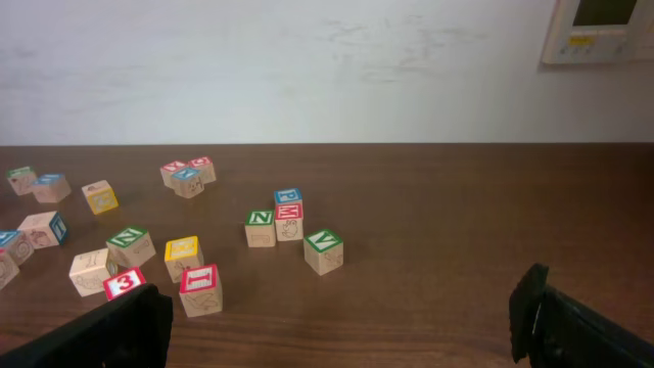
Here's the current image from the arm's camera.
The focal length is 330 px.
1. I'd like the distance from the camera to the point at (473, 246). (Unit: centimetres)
Approx. 36.7 centimetres.
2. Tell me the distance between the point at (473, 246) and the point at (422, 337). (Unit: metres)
Approx. 0.140 metres.
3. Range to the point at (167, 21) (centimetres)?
Approx. 53.4 centimetres.
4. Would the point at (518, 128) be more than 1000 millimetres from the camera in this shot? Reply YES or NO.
NO.
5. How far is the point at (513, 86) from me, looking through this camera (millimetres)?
Approx. 562 millimetres.
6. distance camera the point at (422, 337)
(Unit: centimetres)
Approx. 27.1 centimetres.
